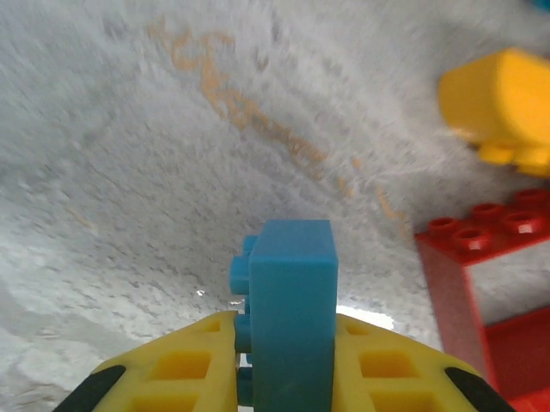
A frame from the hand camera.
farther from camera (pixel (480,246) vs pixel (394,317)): pixel (394,317)
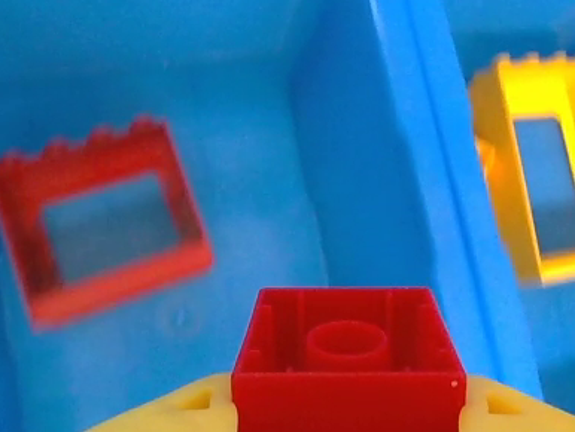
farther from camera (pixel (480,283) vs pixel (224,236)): pixel (224,236)
